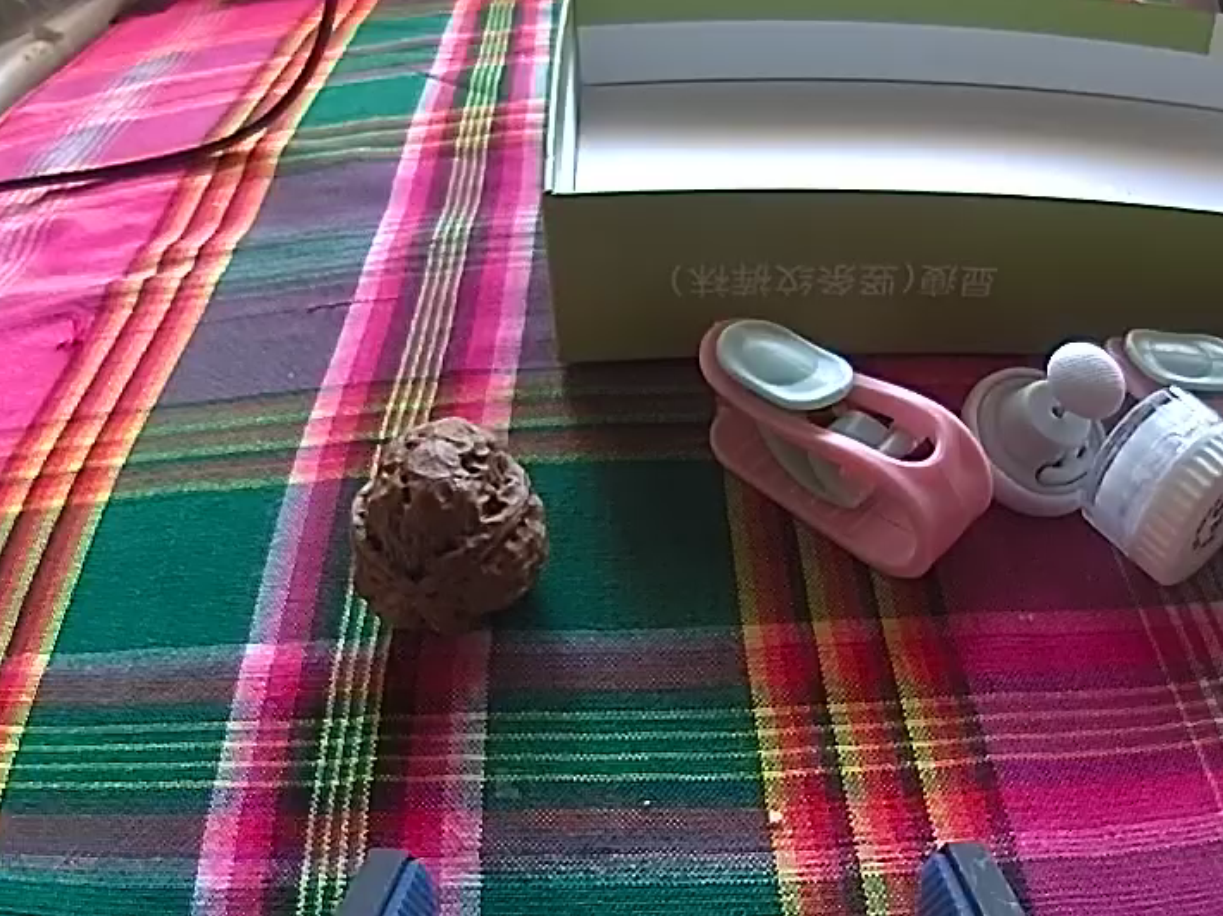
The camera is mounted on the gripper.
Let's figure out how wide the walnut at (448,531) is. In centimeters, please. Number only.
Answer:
2.8
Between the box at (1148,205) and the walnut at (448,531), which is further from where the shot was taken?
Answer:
box
